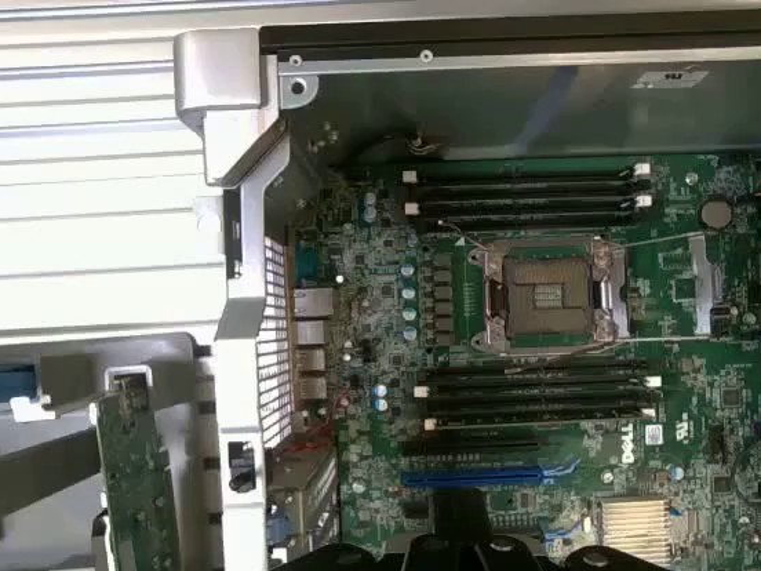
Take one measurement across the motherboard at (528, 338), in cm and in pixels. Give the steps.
Real span ≈ 24.7 cm
Endpoints: (526, 160), (531, 537)
Span in the image = √((531 - 526)² + (537 - 160)²) = 377 px
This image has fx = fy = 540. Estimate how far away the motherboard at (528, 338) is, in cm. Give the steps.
Depth = focal length · real span / span in the image = 540 · 24.7 / 377 = 35.4 cm
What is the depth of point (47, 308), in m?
0.379
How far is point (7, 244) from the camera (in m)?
0.378
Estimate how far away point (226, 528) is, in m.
0.207
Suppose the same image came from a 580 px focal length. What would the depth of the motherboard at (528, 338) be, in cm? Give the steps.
Depth = focal length · real span / span in the image = 580 · 24.7 / 377 = 38.0 cm
